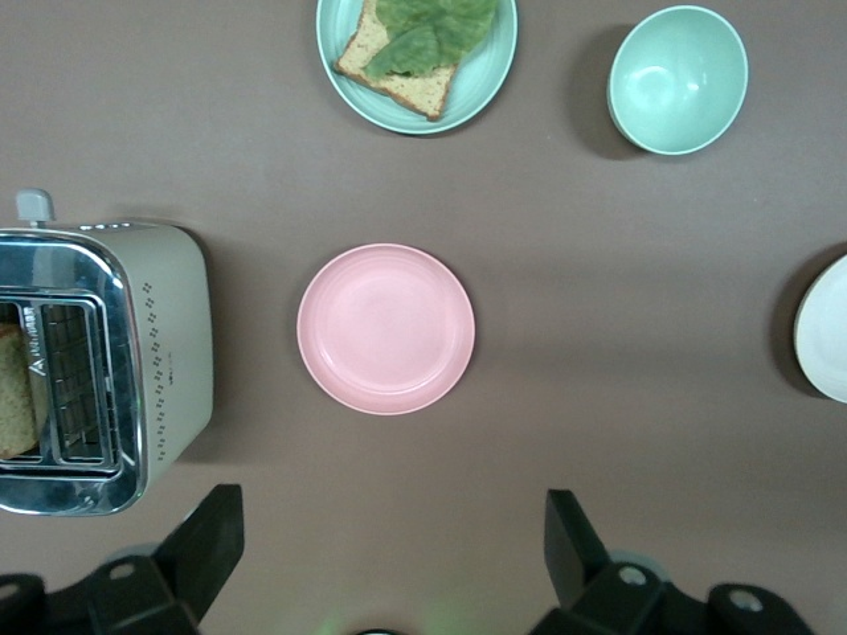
The real-world width of the pink plate at <385, 330> is close to 20 centimeters.
The distance between the camera and the beige plate at <823, 330> comes out to 58 centimeters.
